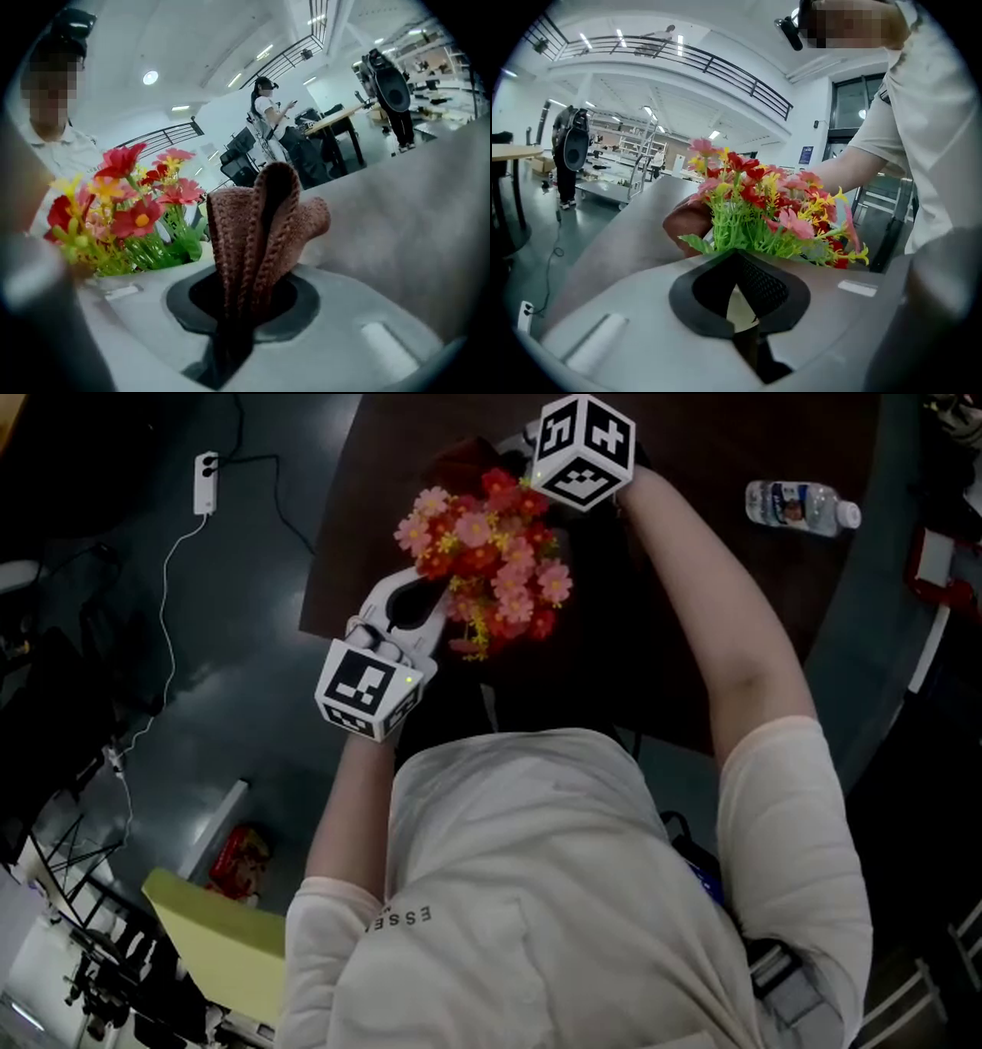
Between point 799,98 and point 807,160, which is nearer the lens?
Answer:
point 807,160
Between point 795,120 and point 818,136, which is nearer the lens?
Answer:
point 818,136
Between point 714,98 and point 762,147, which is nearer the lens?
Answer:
point 714,98
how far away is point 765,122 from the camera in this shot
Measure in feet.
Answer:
approx. 8.6 ft
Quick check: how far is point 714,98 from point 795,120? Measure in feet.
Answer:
approx. 7.8 ft
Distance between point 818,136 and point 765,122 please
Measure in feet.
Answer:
approx. 4.4 ft
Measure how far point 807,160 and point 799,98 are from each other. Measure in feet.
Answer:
approx. 7.6 ft
